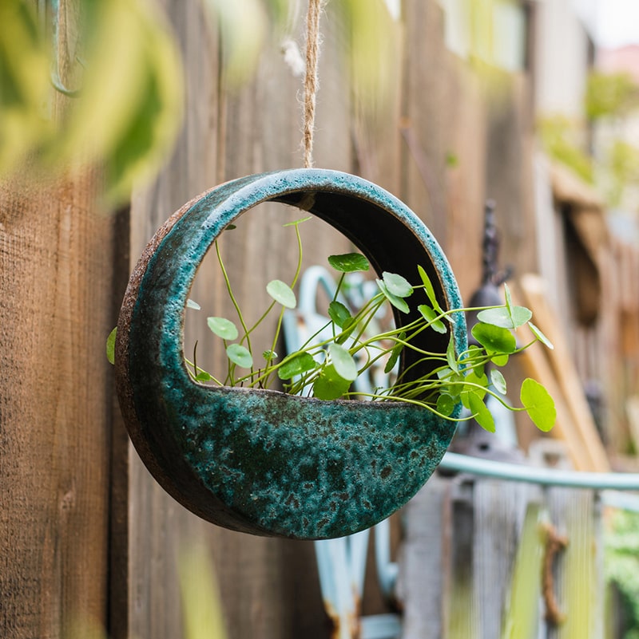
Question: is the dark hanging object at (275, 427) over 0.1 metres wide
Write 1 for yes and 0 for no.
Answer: 1

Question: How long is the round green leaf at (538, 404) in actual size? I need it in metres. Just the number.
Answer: 0.031

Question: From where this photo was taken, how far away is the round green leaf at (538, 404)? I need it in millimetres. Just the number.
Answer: 674

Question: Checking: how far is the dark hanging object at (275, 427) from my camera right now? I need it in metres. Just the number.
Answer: 0.633

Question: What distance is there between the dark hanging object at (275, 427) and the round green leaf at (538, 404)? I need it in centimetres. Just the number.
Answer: 15.1

